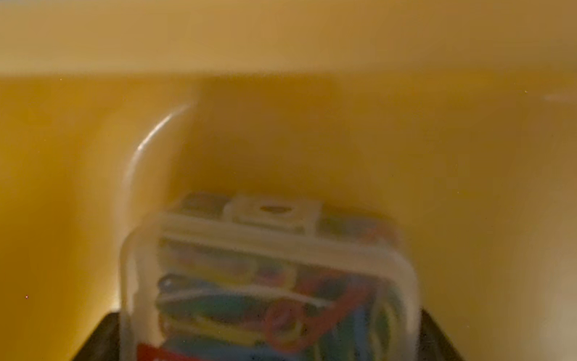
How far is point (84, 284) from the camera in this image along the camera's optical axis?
0.113m

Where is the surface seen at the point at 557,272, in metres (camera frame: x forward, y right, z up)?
(0.097, 0.049, -0.014)

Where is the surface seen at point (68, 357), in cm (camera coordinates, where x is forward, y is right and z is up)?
(11.3, -4.8, -3.4)

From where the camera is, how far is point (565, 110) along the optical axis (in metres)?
0.087

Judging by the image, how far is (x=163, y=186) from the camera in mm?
107

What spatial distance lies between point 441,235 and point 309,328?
34 millimetres

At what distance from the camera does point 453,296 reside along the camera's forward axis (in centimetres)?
10.3

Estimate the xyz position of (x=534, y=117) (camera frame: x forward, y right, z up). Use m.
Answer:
(0.089, 0.044, 0.011)

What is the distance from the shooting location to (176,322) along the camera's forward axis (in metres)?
0.083

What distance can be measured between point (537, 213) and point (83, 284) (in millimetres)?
94

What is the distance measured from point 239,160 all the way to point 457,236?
0.044 m

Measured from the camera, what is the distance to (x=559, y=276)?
0.318ft

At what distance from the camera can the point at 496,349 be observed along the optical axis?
104 mm

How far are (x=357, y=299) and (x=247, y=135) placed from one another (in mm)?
36

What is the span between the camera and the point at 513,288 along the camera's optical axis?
0.100 metres

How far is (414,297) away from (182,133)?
2.07 inches

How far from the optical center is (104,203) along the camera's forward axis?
0.107 m
